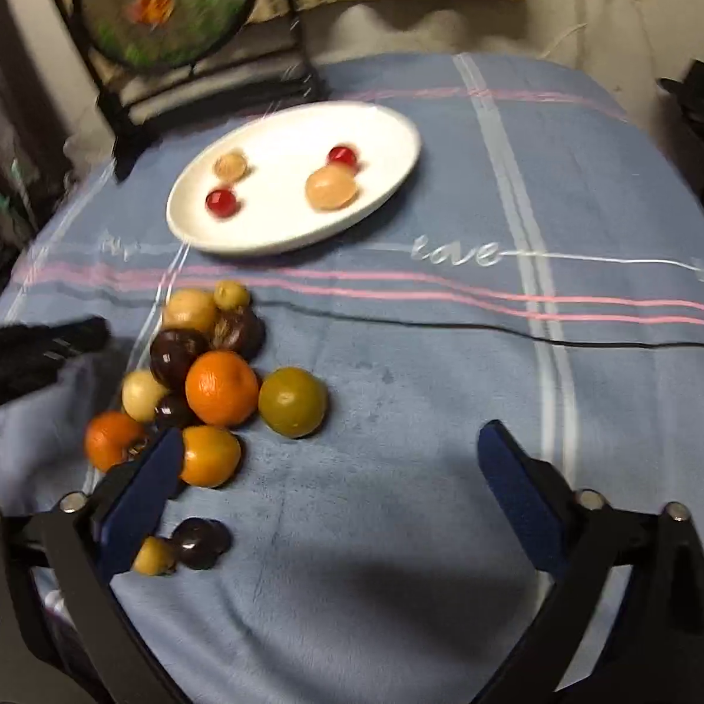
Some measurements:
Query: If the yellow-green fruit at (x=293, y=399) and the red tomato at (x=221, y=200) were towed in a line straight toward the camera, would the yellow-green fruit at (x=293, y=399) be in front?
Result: yes
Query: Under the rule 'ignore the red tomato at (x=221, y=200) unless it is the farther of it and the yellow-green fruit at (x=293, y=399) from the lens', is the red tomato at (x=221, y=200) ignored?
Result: no
